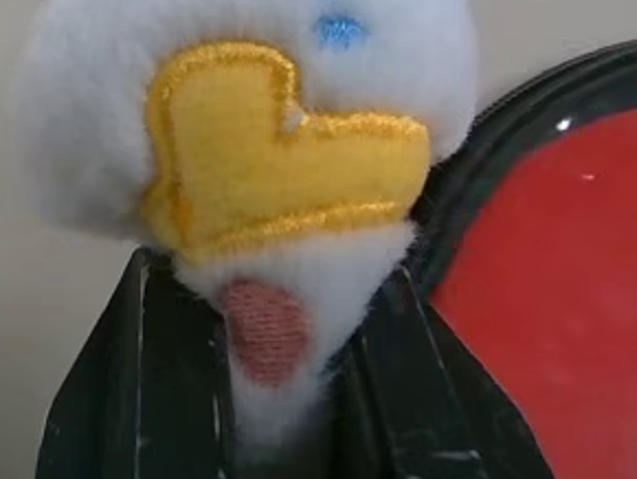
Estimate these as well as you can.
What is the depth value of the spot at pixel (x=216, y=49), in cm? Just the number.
7.0
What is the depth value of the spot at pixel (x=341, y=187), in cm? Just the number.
7.3
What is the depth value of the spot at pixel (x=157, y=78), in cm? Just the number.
7.0
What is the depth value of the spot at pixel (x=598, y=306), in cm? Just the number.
17.3
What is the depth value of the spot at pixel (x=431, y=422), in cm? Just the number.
6.8
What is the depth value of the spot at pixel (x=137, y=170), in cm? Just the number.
7.1
